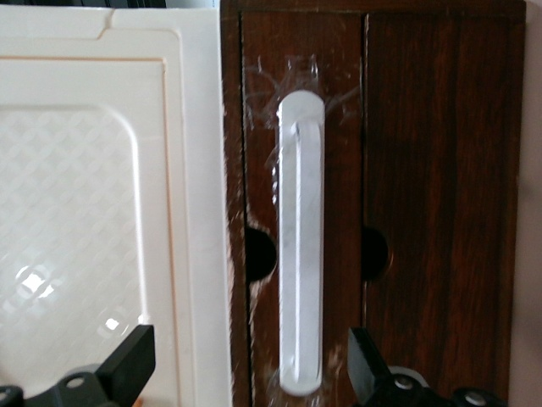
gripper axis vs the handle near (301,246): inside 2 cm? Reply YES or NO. NO
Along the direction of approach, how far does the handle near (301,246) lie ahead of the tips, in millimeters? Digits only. 58
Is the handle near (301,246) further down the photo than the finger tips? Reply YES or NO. NO
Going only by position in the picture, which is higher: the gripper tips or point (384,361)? the gripper tips
